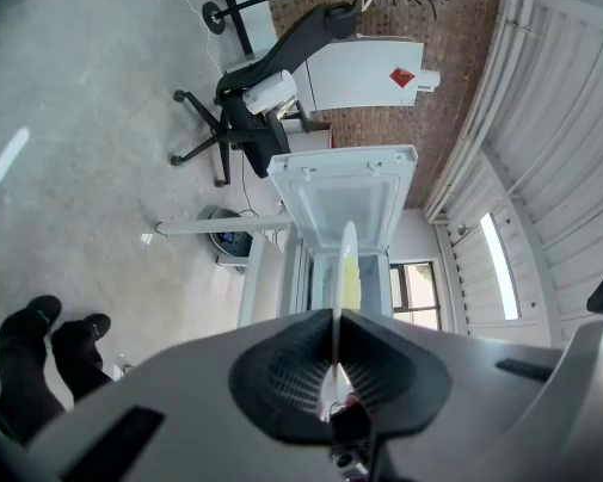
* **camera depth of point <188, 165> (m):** 0.87
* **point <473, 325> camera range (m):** 1.85
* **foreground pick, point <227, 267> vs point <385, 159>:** point <385, 159>
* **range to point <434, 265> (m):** 2.85
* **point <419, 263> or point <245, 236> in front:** point <245, 236>
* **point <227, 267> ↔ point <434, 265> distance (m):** 3.41
